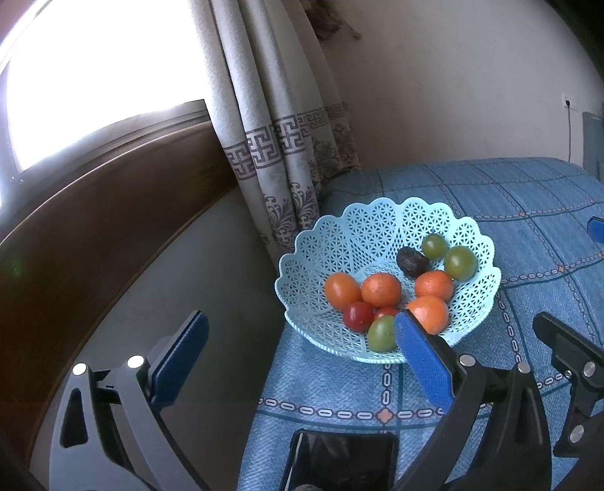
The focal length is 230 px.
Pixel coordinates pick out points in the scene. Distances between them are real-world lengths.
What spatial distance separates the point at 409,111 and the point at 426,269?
3.438 feet

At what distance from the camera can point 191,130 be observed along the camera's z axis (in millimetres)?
259

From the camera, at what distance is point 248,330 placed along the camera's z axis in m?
0.326

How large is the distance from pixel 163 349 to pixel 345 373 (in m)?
0.154

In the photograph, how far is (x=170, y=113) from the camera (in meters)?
0.315

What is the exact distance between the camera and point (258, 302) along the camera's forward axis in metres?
0.359

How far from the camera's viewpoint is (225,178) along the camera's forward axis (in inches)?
12.82

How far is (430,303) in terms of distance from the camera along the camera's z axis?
163 mm

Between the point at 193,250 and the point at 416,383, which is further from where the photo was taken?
the point at 193,250

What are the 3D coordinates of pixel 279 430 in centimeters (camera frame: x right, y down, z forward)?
(-1.6, 14.5, 14.4)

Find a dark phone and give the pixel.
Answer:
(339, 460)

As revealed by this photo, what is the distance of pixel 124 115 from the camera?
9.36 inches

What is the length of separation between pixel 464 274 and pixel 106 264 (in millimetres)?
324

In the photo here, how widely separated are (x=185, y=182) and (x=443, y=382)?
302 mm

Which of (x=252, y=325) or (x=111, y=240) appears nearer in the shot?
(x=111, y=240)

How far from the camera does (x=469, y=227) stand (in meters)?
0.197

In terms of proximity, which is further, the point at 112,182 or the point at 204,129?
the point at 204,129

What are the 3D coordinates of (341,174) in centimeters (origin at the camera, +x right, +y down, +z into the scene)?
(10.9, -19.3, 58.6)
